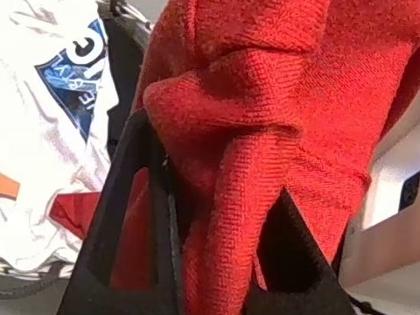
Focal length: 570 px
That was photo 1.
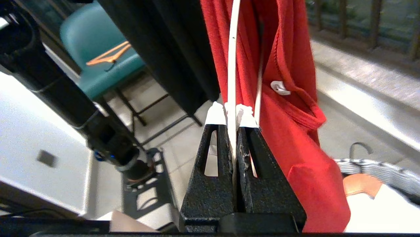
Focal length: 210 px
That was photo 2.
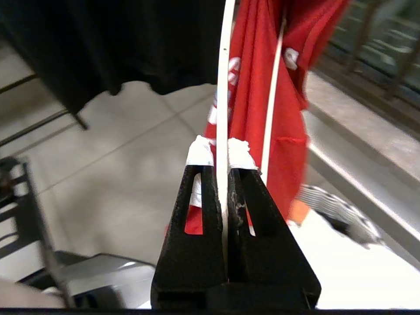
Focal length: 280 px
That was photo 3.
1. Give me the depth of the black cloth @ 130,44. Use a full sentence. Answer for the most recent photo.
The black cloth @ 130,44 lies at roughly 52.4 cm from the camera.
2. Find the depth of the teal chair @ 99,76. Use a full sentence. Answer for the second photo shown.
The depth of the teal chair @ 99,76 is 101.0 cm.
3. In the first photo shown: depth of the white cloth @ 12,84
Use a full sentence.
By my estimate, the white cloth @ 12,84 is 68.8 cm from the camera.
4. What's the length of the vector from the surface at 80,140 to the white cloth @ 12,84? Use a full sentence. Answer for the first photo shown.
From the surface at 80,140 to the white cloth @ 12,84 it is 11.5 cm.
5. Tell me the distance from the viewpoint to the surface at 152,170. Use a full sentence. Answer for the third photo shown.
Measured from the camera, the surface at 152,170 is 110.0 cm away.
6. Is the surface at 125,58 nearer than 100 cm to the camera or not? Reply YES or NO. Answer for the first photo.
YES
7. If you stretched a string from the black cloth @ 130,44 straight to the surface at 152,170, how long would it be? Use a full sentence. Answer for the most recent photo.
The surface at 152,170 lies at a distance from the black cloth @ 130,44 of about 63.8 cm.
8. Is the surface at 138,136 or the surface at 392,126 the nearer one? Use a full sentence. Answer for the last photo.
Of the surface at 138,136 and the surface at 392,126, the lower depth value goes to the surface at 392,126.
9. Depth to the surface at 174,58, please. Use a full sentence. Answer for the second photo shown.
The photo places the surface at 174,58 at a depth of 57.1 cm.
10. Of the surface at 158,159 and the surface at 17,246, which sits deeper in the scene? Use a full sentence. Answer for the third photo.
Between the surface at 158,159 and the surface at 17,246, the greater distance from the camera belongs to the surface at 158,159.
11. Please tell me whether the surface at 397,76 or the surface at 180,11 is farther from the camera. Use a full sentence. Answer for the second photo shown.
Of the surface at 397,76 and the surface at 180,11, the more distant from the viewpoint is the surface at 397,76.
